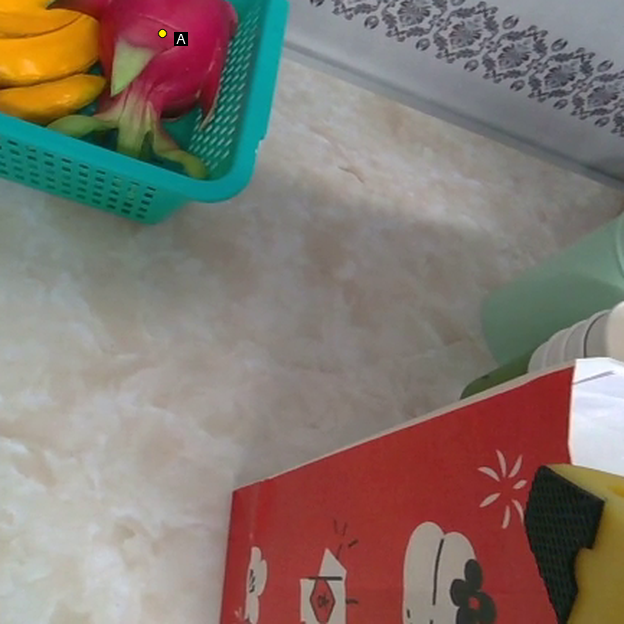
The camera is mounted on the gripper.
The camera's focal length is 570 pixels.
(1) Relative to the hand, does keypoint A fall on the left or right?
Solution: Left.
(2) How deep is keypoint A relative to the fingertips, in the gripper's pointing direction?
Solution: About 34.5 centimeters.
